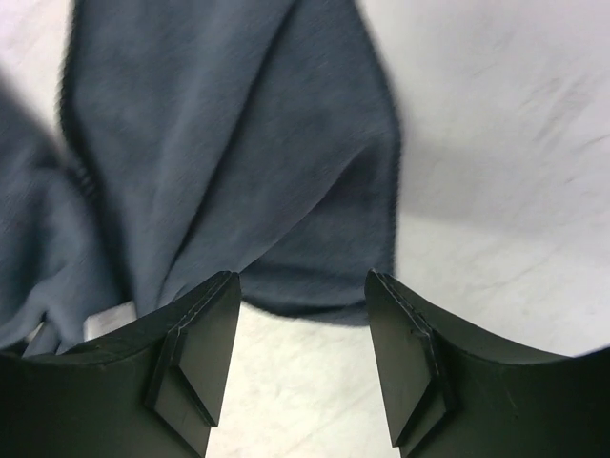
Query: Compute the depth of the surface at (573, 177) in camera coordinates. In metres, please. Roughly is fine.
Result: 0.16 m
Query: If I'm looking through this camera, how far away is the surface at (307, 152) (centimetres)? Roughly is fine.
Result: 17 cm
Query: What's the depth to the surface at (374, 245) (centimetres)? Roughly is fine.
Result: 19 cm
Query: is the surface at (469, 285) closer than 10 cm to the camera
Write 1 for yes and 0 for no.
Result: 0
